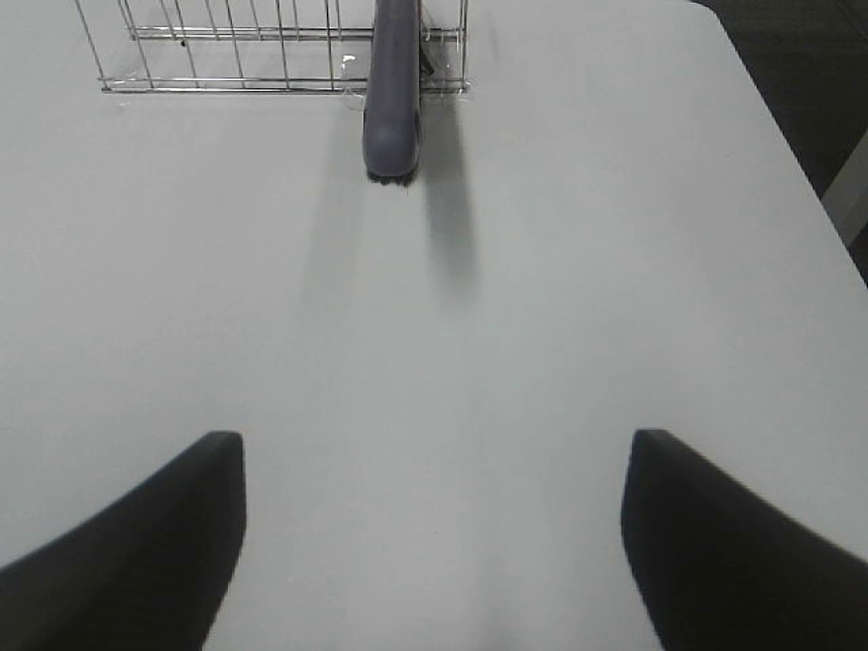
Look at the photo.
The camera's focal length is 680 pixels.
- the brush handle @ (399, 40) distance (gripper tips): 37.9cm
